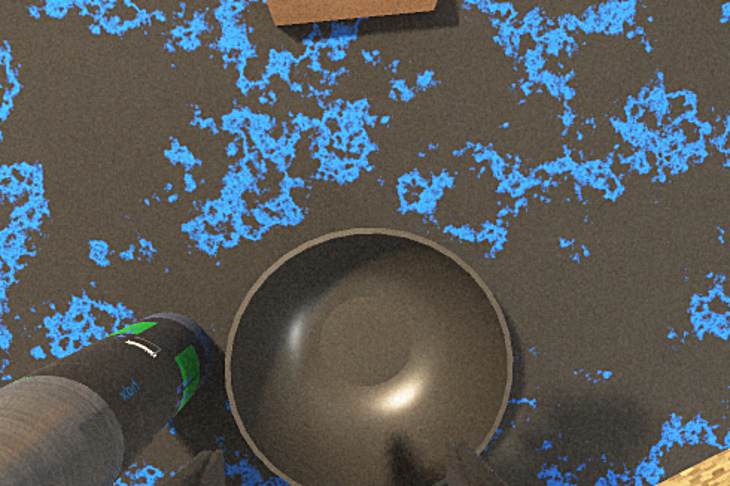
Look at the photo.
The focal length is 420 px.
Should the end effector go left or right so it's aligned with the bowl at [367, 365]?
Right.
how far ahead along the gripper direction is the bottle
26 mm along the approach axis.
Does the bottle lie left or right of the jaws?
Hmm, left.
How far is the spot at [519, 304] displaced vertically from the end effector's aim, in the end effector frame?
Looks like 12 mm up.
